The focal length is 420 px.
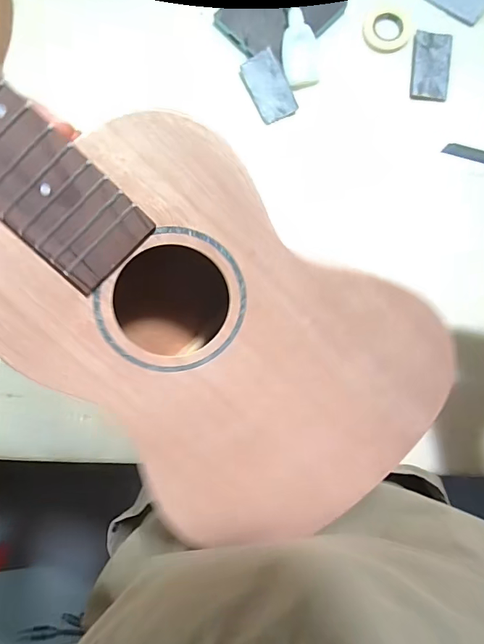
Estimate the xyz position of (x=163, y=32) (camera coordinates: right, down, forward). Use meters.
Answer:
(-0.093, -0.343, 0.501)

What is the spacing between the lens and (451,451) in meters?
0.449

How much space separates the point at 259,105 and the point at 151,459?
0.406 meters

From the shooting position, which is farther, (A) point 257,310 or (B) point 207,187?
(A) point 257,310

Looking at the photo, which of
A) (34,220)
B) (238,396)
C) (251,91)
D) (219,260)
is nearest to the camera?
(34,220)

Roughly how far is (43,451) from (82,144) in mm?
377

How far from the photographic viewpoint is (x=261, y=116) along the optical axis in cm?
47.8

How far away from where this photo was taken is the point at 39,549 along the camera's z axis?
1.221 meters

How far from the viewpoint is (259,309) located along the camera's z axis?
0.228 metres

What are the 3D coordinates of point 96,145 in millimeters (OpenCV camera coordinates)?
(-64, -77, 185)

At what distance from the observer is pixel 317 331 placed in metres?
0.240

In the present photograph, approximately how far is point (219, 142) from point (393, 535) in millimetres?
233

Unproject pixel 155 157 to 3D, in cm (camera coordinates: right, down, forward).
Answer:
(-3.9, -7.5, 19.3)

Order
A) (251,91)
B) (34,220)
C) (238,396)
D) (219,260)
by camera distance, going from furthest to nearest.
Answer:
(251,91) → (238,396) → (219,260) → (34,220)

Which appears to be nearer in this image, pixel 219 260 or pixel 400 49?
pixel 219 260

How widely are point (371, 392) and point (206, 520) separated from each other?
0.427 feet

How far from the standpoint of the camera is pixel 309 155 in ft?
1.621

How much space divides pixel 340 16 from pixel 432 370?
0.437 metres

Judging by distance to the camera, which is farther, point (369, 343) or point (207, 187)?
point (369, 343)

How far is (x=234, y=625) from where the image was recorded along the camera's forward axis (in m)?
0.169

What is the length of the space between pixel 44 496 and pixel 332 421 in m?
1.268

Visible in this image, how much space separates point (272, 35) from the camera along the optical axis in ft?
1.533

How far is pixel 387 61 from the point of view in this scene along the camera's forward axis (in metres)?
0.483
